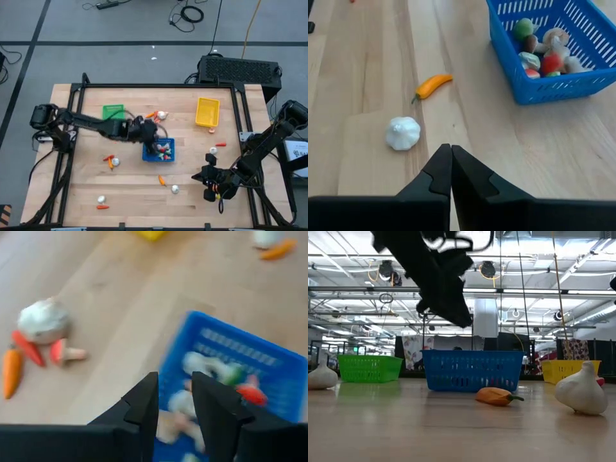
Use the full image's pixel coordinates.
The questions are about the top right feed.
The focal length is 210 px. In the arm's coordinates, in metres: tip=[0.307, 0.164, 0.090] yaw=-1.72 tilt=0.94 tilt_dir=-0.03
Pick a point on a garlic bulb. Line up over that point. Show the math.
Garlic bulb: pixel (402, 133)
Going straight down, the gripper lands at: (461, 195)
Offset right in the picture ≈ -0.053 m
Offset up in the picture ≈ 0.055 m
Picture right, in the arm's axes = (cos(yaw), sin(yaw)) = (cos(-1.72), sin(-1.72)) = (-0.149, -0.989)
Picture up, in the arm's axes = (-sin(yaw), cos(yaw)) = (0.989, -0.149)
Move = offset right × picture right + offset up × picture up = -0.053 × (-0.149, -0.989) + 0.055 × (0.989, -0.149) = (0.062, 0.044) m
Target = tip + move = (0.307, 0.164) + (0.062, 0.044) = (0.369, 0.208) m
Distance to move = √(0.062² + 0.044²) = 0.076 m
Already lined up (within 0.02 m)? 0.076 ≥ 0.02, so no
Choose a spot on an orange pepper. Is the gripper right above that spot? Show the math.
Orange pepper: pixel (432, 85)
Going straight down, the gripper lands at: (461, 195)
Offset right in the picture ≈ -0.026 m
Offset up in the picture ≈ 0.126 m
Picture right, in the arm's axes = (cos(yaw), sin(yaw)) = (cos(-1.72), sin(-1.72)) = (-0.149, -0.989)
Picture up, in the arm's axes = (-sin(yaw), cos(yaw)) = (0.989, -0.149)
Move = offset right × picture right + offset up × picture up = -0.026 × (-0.149, -0.989) + 0.126 × (0.989, -0.149) = (0.128, 0.007) m
Target = tip + move = (0.307, 0.164) + (0.128, 0.007) = (0.435, 0.171) m
Distance to move = √(0.128² + 0.007²) = 0.128 m
Lined up (within 0.02 m)? 0.128 ≥ 0.02, so no
